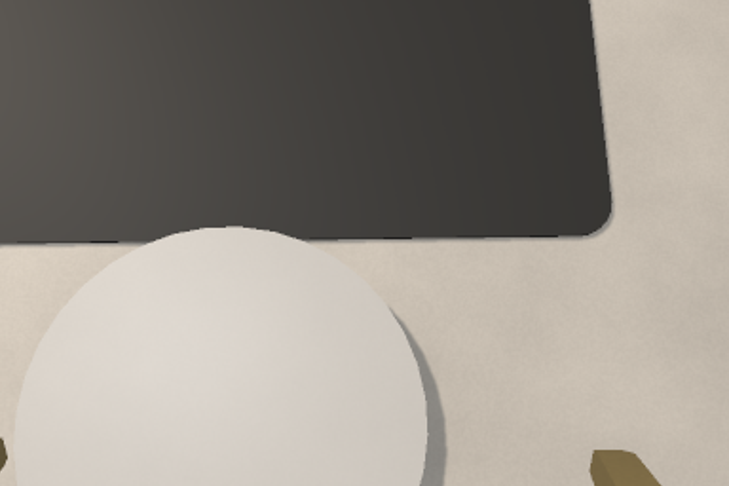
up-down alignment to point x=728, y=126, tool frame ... up: 0.039 meters
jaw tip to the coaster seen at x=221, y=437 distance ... 0.039 meters
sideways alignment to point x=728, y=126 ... right: 0.103 meters
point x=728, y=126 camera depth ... 0.161 meters
